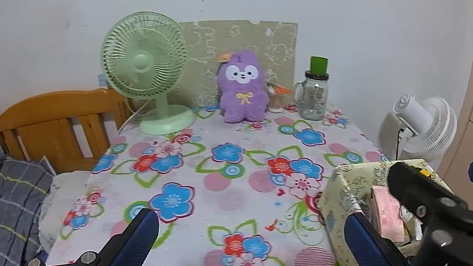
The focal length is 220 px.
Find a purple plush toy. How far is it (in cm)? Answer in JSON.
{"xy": [244, 93], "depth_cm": 60.9}
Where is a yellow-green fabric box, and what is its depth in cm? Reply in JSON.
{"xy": [335, 213], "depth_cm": 28.7}
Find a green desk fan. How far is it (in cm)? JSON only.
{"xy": [145, 67], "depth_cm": 43.5}
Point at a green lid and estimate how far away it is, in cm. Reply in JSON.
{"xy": [318, 66], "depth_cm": 58.5}
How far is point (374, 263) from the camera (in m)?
0.07
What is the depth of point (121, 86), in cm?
46.1
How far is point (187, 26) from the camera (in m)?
0.60
